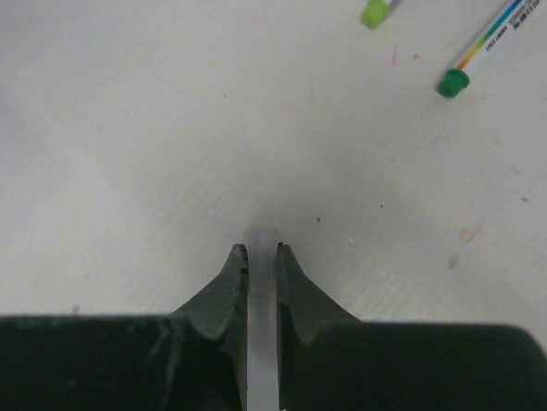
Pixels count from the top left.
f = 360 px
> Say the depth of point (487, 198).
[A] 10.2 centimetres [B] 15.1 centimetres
[B]
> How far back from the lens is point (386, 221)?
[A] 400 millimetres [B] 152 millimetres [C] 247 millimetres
[B]
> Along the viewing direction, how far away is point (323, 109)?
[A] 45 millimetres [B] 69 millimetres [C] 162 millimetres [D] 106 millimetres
[C]
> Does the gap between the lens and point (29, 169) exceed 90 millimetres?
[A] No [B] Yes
[B]
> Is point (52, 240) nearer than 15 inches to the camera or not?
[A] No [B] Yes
[B]
